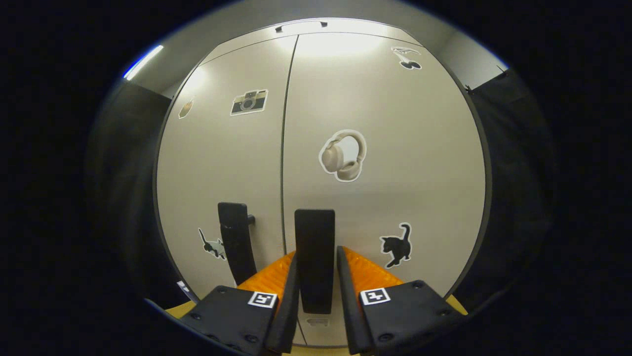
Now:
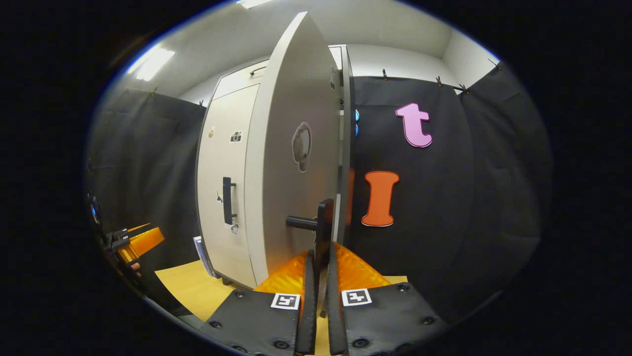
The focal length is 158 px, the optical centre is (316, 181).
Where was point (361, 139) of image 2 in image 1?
hidden
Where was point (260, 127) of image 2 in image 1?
moved
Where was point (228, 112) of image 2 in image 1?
[213, 85]
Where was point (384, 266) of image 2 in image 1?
hidden
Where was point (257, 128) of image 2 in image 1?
moved
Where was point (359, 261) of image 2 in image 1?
on the gripper
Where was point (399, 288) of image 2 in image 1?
on the gripper
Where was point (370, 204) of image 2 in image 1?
hidden
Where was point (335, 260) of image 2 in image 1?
on the gripper
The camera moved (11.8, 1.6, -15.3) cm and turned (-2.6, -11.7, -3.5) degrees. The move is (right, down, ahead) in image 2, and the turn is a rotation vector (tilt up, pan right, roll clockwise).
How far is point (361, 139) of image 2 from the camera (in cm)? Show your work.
Same point in image 1: hidden, so can't triangulate
Depth: about 61.3 cm
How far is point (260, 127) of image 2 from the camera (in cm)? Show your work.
Same point in image 1: it moved, so can't triangulate
Depth: about 10.3 cm
